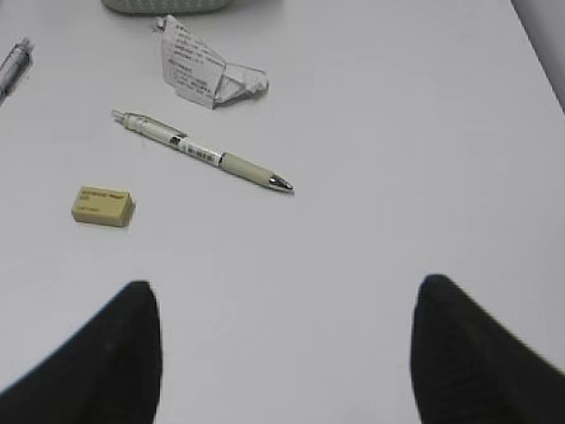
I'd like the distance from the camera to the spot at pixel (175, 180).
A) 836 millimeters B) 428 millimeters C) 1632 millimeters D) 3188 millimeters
B) 428 millimeters

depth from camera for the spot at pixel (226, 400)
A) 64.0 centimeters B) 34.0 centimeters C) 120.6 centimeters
B) 34.0 centimeters

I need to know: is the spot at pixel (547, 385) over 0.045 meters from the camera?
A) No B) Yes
B) Yes

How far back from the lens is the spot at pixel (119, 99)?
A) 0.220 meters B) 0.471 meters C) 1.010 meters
B) 0.471 meters

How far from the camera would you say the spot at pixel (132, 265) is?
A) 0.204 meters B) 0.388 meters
B) 0.388 meters

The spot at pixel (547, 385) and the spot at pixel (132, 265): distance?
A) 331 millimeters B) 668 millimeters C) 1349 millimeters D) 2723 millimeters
A) 331 millimeters

